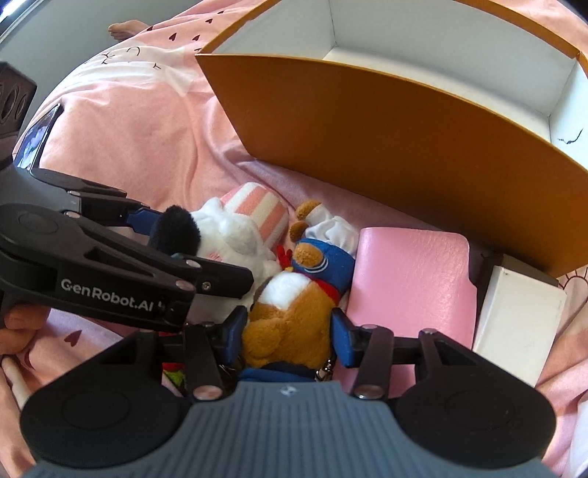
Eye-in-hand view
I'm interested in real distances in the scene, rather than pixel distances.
### how far the spot at [217, 282] from the spot at [422, 355]
Answer in a sentence.
The distance from the spot at [217, 282] to the spot at [422, 355] is 98 millimetres.

### Tell me the distance between the camera and the spot at [422, 355]. Answer in a sentence.
The spot at [422, 355] appears at a camera distance of 74 millimetres.

### In the actual world, the spot at [150, 279] is how far from the spot at [361, 404]? Answer in a sentence.
The real-world distance between the spot at [150, 279] and the spot at [361, 404] is approximately 77 millimetres.

### Camera distance of the spot at [326, 162]? Answer in a sentence.
The spot at [326, 162] has a depth from the camera of 196 millimetres.

